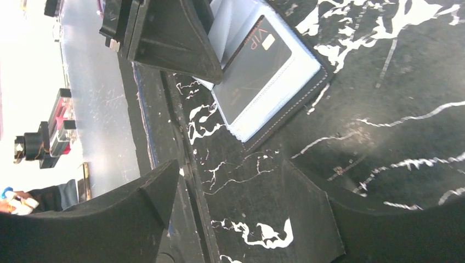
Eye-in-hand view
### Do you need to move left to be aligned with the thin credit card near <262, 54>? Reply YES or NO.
NO

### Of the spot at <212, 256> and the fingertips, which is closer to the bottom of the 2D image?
The spot at <212, 256> is closer to the bottom edge than the fingertips.

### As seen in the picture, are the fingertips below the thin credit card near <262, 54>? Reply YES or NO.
YES.

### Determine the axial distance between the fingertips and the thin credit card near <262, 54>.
Still 0.09 meters.

